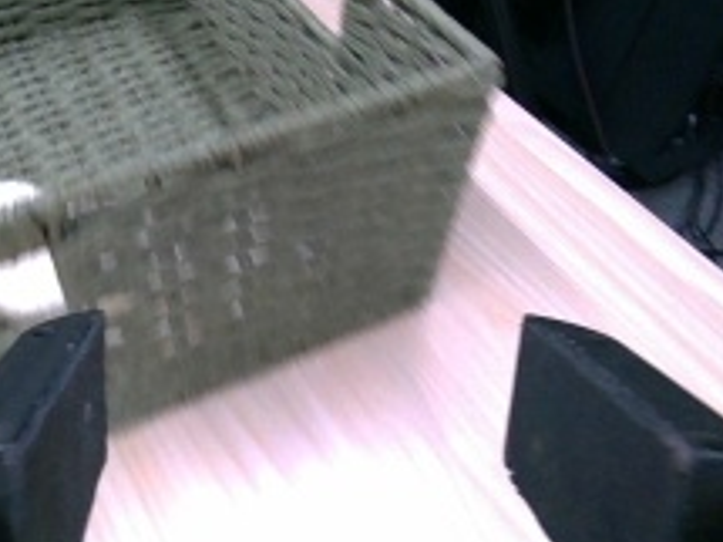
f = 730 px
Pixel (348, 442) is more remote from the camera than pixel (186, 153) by 8.0 centimetres.
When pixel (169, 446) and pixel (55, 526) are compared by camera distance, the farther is pixel (169, 446).
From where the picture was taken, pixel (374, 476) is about 27.4 centimetres away.
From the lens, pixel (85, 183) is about 18.6 centimetres away.
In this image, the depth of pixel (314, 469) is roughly 27.2 centimetres.
